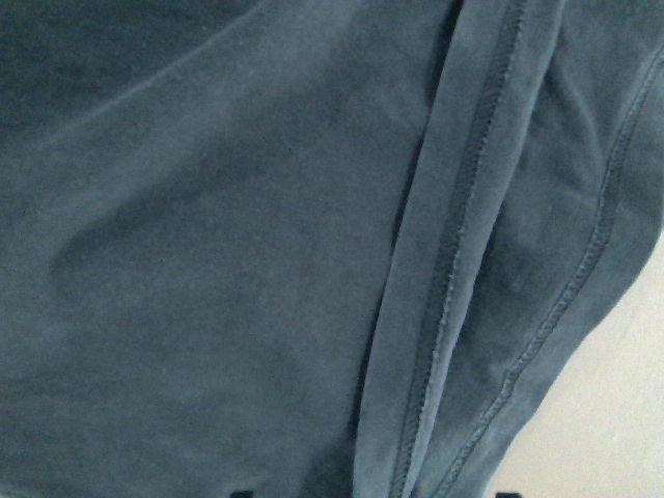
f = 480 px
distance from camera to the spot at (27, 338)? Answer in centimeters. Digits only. 13.8
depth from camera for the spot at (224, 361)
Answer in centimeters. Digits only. 15.9
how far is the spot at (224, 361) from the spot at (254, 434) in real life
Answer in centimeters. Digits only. 3.0
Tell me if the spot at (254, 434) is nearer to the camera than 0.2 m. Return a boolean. true
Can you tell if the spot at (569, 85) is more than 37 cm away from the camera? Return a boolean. false
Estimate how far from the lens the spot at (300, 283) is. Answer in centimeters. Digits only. 16.8
